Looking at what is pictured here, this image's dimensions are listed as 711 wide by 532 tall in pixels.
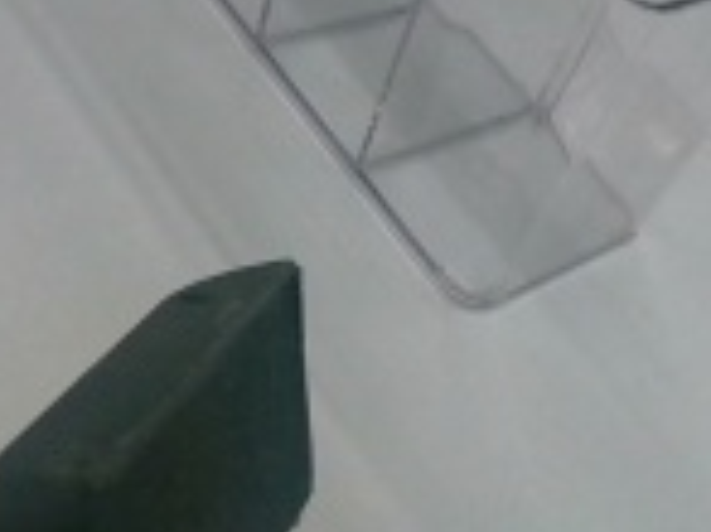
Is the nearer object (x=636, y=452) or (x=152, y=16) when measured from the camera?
(x=636, y=452)

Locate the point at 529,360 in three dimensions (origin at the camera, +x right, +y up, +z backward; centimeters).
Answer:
(3.7, -2.0, -21.9)

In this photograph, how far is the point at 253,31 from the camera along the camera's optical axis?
25.3 cm

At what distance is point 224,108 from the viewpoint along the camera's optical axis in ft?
0.794

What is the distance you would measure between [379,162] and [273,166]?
2.4 cm

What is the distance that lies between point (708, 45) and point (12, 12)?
0.488 ft

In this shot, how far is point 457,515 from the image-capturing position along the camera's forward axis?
194mm

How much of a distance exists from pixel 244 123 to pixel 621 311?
0.306 feet

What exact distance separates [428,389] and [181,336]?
130 mm

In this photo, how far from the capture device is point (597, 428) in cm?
21.3

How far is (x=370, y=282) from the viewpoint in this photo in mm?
222

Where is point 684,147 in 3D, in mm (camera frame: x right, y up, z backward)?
(70, 26, -218)

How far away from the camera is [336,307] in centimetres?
21.7

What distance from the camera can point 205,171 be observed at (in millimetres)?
229

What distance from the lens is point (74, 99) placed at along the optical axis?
233mm

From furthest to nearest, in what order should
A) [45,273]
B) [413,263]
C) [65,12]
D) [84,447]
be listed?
[65,12]
[413,263]
[45,273]
[84,447]

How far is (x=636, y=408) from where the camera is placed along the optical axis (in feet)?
0.714

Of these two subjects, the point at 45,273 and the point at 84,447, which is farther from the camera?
the point at 45,273

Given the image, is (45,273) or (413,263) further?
(413,263)

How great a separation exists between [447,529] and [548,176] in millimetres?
67

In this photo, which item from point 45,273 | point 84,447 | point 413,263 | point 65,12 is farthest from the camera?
point 65,12

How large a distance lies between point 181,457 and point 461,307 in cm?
15.2

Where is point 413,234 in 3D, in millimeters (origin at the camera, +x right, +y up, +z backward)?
(13, 7, -227)
